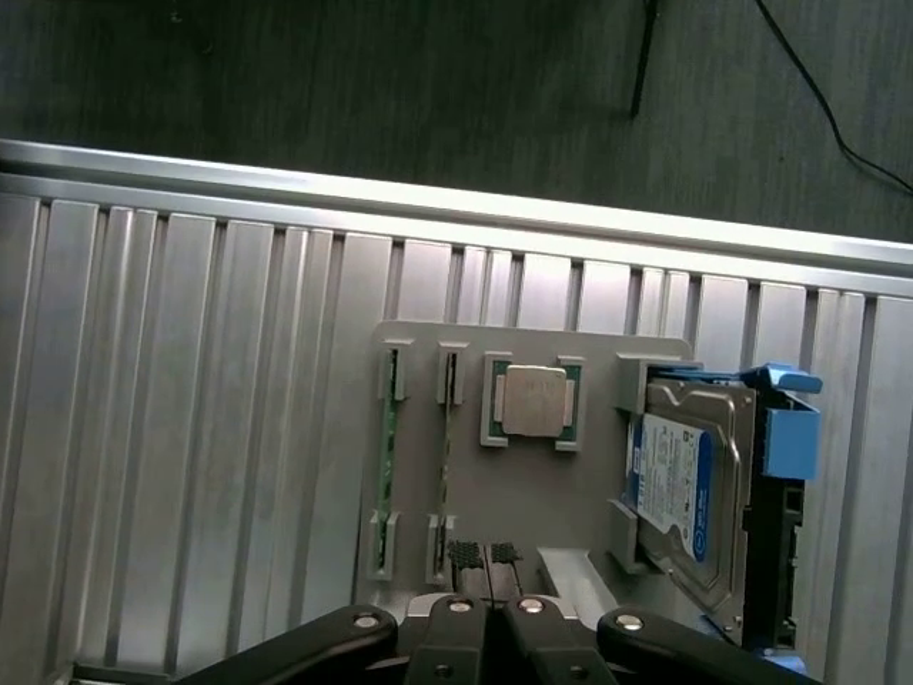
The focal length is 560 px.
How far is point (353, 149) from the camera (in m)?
1.213
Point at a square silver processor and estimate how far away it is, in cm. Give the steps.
Location: (534, 388)
Edges: (529, 436), (534, 366)
Span in the image = √((534 - 529)² + (436 - 366)²) = 70 px
Actual span ≈ 4.4 cm
Distance from the camera = focal length × actual span / span in the image = 560 × 4.4 / 70 = 35.2 cm
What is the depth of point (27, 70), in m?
1.216
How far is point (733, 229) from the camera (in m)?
0.375
